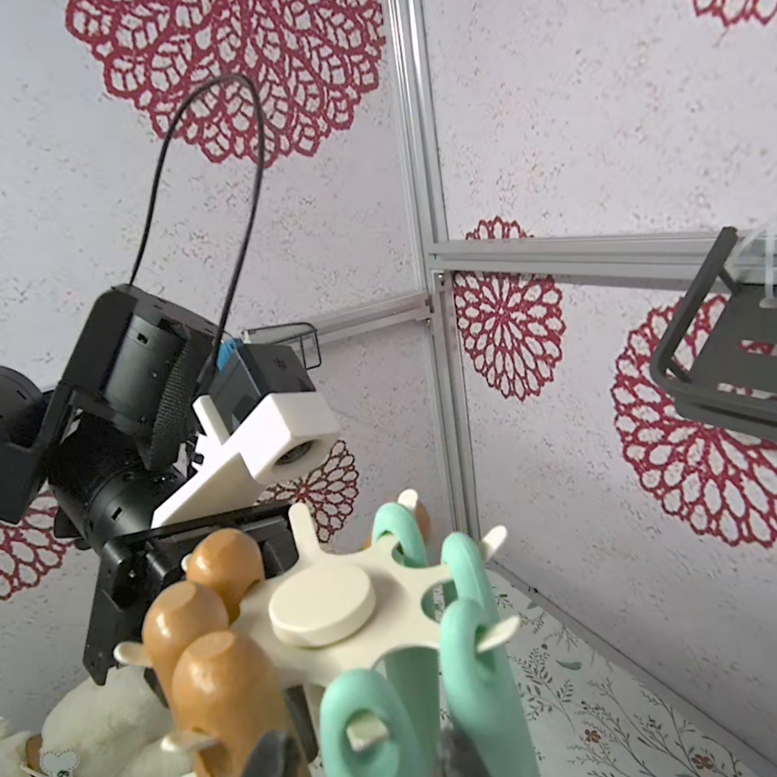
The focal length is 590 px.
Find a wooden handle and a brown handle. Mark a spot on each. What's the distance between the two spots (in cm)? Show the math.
Wooden handle: pixel (226, 563), depth ≈ 17.1 cm
Brown handle: pixel (186, 614), depth ≈ 15.1 cm
Offset in the image plane ≈ 1.0 cm
Depth offset = 17.1 - 15.1 = 2.0 cm
Total distance = √(offset in the image plane² + depth offset²) = √(1.0² + 2.0²) = 2.2 cm
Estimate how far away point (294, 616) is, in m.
0.150
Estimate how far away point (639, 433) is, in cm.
58.8
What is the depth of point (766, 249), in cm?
39.6
